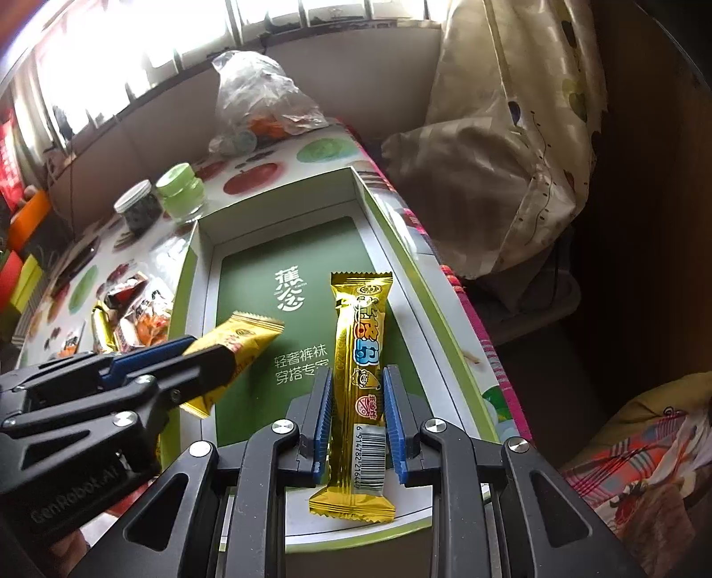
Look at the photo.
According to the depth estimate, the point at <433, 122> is 48.2cm from the camera.
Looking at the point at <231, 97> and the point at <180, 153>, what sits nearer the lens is the point at <231, 97>.
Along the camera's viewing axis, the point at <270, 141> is 40.8cm out.
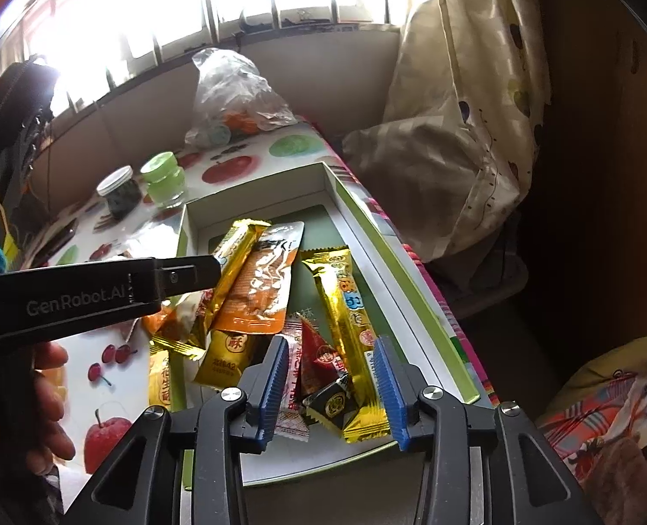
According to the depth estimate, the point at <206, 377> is 13.5cm from the camera.
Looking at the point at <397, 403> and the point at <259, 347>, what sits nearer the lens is the point at <397, 403>.
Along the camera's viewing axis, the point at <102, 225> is 33.1cm out.
